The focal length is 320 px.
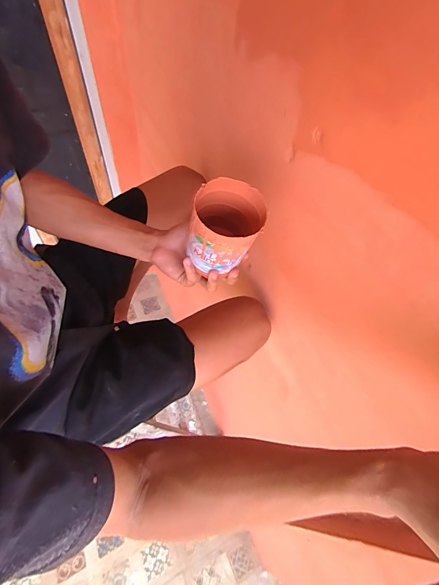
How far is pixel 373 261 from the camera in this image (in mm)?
367

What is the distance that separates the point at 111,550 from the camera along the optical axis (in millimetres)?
1575

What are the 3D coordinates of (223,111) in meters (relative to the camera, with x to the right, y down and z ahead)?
(0.007, -0.352, 0.546)

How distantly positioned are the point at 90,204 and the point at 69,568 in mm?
1683

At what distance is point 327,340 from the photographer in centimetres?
52.6

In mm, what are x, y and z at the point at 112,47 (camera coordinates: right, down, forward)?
(-375, -860, 946)

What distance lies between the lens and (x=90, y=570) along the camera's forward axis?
1.566 m

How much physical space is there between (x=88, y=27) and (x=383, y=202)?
46.12 inches

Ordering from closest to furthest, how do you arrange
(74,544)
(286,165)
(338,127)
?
1. (74,544)
2. (338,127)
3. (286,165)

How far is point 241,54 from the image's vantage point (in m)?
0.403

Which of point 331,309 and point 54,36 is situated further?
point 54,36

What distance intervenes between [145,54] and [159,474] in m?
1.101

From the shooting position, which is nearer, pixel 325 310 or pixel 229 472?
pixel 229 472

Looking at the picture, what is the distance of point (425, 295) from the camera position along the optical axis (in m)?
0.327

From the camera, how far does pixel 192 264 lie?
1.419 ft

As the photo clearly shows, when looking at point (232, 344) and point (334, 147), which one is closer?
point (334, 147)

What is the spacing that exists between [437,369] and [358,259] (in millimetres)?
138

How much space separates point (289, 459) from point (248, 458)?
3.8 centimetres

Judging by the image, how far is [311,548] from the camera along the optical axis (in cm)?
92.9

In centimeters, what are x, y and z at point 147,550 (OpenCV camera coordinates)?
(-30.3, 104.8, 161.9)

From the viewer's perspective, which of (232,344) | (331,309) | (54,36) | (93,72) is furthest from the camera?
(93,72)

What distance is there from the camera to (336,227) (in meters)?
0.394

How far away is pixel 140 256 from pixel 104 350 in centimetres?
15.9
